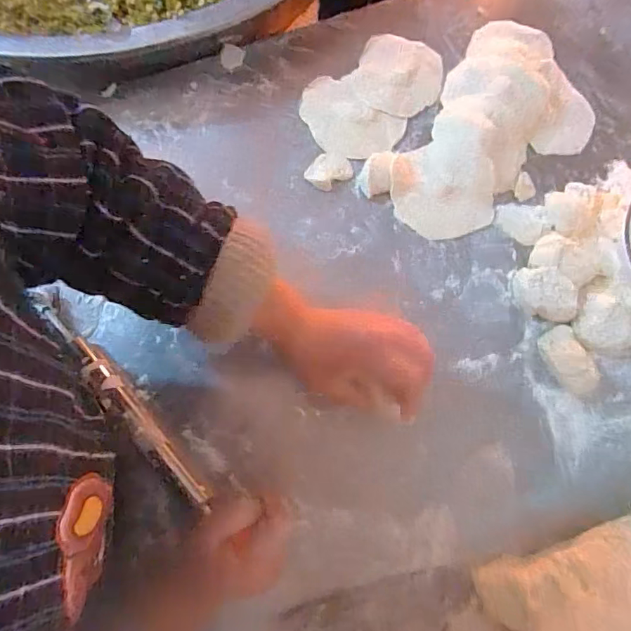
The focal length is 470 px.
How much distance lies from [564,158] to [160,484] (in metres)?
0.554

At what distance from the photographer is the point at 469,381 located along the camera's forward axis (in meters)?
0.477

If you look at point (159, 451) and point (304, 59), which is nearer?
point (159, 451)

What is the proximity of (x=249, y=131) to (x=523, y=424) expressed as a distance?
0.425 m

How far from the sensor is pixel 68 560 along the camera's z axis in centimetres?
22.0

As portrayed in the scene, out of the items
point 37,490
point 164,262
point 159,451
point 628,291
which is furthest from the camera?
point 628,291

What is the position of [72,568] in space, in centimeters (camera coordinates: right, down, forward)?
(-11.5, 12.0, 22.4)

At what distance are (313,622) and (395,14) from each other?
0.655m

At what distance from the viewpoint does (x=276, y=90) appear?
54.4cm

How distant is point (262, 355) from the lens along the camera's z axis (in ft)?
1.566

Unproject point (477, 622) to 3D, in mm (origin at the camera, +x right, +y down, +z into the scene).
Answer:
(141, 267, 413)

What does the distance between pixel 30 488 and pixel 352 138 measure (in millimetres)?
457

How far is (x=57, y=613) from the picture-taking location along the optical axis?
209 mm

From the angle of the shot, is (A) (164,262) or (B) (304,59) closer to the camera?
(A) (164,262)

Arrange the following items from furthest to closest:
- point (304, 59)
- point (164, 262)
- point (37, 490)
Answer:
1. point (304, 59)
2. point (164, 262)
3. point (37, 490)

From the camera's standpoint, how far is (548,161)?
1.753 ft

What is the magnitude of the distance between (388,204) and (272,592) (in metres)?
0.395

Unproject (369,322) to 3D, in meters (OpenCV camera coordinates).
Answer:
(0.042, 0.006, 0.366)

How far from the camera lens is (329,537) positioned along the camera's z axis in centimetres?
44.0

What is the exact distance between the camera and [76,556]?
22.8cm

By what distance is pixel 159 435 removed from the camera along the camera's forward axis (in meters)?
0.445

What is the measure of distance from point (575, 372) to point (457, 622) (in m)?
0.250

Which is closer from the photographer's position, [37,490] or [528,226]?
[37,490]
